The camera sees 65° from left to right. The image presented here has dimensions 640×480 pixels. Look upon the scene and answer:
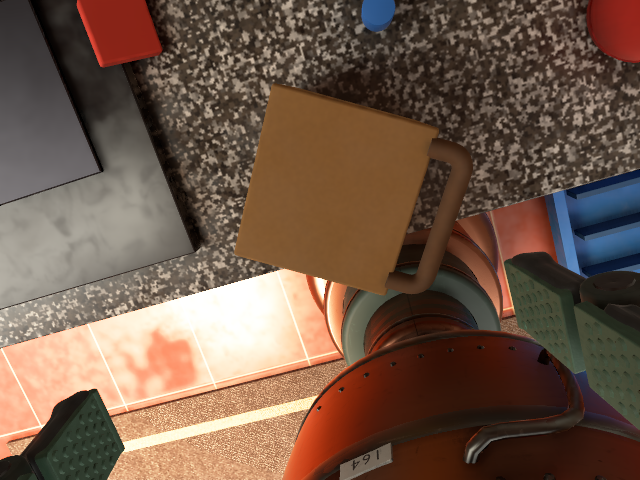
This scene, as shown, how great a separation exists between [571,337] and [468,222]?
1.193m

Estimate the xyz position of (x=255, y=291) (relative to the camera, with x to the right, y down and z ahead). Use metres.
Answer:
(-0.202, 0.162, 1.589)

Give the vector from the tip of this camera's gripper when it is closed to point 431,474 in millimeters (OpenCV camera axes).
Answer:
(79, 120, 175)

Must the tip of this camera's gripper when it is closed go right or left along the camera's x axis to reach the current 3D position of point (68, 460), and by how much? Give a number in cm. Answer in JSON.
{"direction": "left", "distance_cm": 6.7}

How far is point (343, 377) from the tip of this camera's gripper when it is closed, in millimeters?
416

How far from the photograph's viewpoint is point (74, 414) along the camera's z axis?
0.152 metres

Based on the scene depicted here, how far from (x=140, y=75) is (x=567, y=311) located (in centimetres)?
49.6

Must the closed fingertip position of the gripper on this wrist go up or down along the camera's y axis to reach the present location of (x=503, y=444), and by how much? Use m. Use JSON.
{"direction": "down", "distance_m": 0.104}

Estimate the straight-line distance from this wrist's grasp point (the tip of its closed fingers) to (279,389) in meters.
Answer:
1.556

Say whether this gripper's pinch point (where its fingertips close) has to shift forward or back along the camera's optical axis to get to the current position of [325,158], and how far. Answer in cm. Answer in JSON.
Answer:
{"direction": "forward", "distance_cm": 22.0}

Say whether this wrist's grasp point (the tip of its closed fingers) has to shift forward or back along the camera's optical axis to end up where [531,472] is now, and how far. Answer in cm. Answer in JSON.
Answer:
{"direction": "forward", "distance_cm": 15.6}

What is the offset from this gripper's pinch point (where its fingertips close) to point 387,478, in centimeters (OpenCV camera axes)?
(5.1, 12.9, 18.8)

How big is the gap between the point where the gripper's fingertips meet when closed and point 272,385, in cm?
155.2

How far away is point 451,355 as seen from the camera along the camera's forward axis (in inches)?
19.60

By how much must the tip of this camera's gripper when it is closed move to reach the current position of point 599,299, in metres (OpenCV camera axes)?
(0.071, -0.024, -0.045)

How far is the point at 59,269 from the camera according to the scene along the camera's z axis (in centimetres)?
56.1

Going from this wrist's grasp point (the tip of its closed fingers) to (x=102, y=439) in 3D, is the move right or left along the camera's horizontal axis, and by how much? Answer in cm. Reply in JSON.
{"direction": "left", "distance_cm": 6.5}

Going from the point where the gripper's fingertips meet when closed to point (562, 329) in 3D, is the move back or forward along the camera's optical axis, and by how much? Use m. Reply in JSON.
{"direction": "back", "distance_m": 0.033}

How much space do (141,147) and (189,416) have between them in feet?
4.574

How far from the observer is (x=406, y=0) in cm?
48.3
